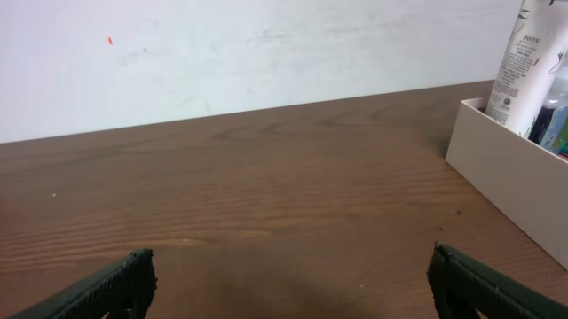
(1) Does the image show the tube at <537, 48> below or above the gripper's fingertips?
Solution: above
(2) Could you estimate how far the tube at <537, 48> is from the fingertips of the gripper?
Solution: 13.3 in
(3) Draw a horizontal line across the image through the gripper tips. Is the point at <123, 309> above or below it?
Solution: below
